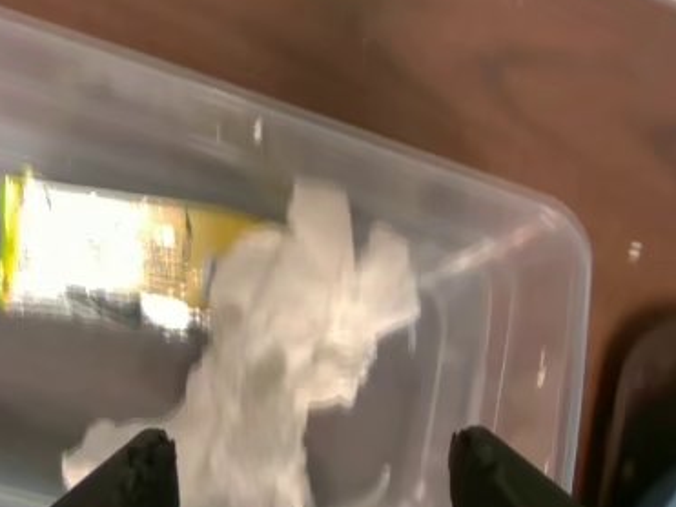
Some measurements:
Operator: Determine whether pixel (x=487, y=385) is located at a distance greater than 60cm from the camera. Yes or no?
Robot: no
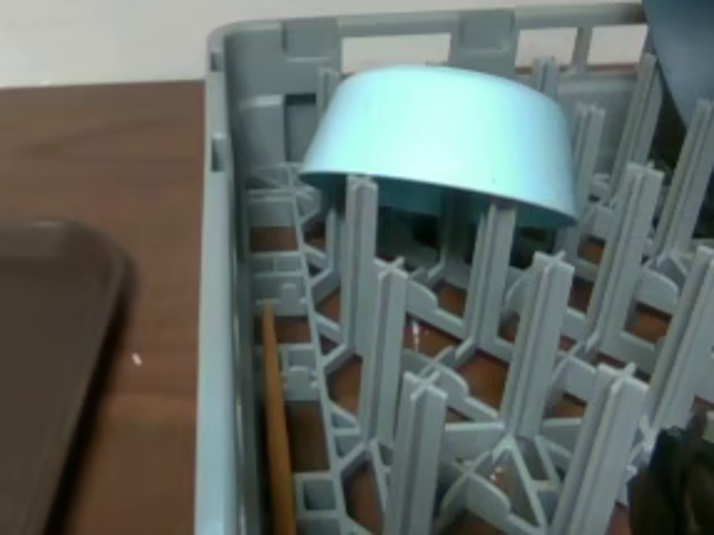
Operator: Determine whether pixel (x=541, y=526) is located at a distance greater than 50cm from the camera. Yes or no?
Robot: no
